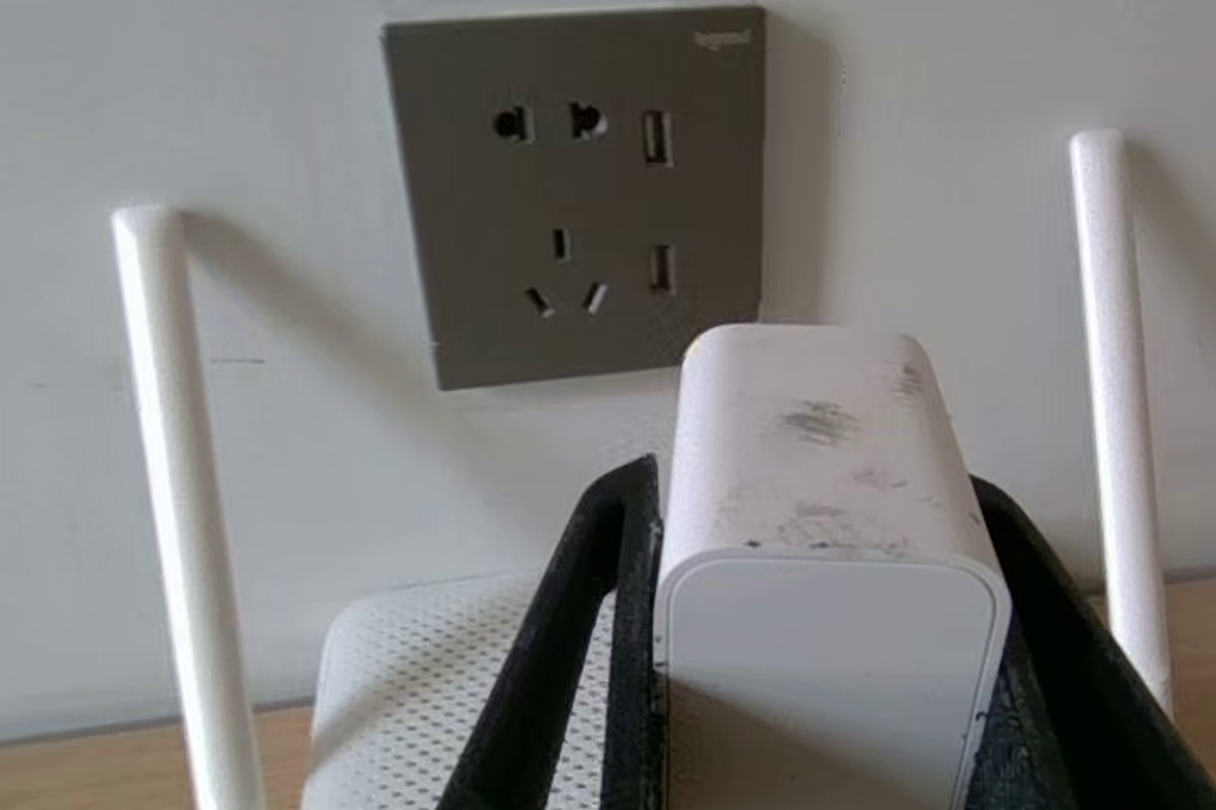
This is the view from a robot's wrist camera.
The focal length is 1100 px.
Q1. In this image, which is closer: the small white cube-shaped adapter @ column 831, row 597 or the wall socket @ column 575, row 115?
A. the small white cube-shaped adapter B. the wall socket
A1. A

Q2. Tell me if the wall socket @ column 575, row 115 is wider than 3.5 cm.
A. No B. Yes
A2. B

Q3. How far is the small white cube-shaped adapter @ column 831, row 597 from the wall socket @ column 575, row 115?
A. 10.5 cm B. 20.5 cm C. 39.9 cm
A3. B

